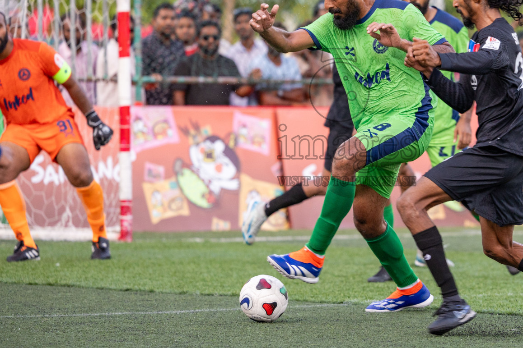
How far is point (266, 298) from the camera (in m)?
9.46
